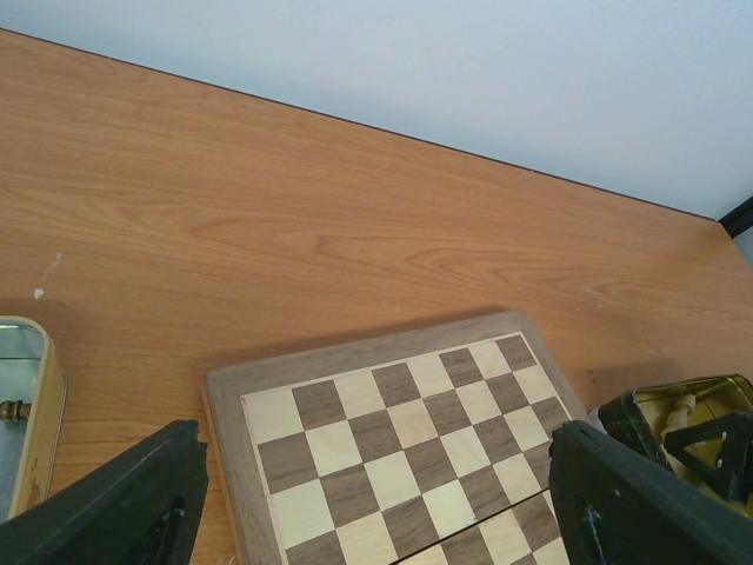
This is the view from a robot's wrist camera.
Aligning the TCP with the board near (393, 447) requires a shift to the right.
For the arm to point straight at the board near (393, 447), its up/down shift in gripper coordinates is 0.157 m down.
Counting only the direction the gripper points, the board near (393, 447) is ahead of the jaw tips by 0.162 m.
